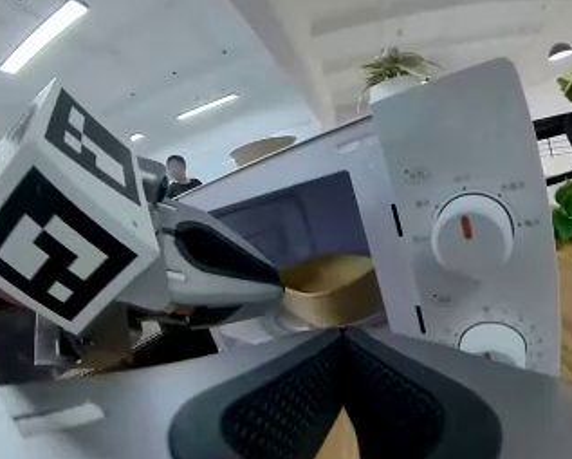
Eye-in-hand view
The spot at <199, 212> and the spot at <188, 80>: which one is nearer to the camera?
spot at <199, 212>

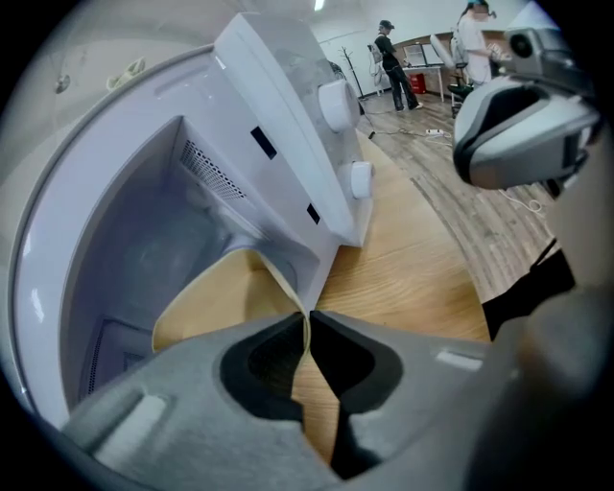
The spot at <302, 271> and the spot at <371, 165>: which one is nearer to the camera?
spot at <371, 165>

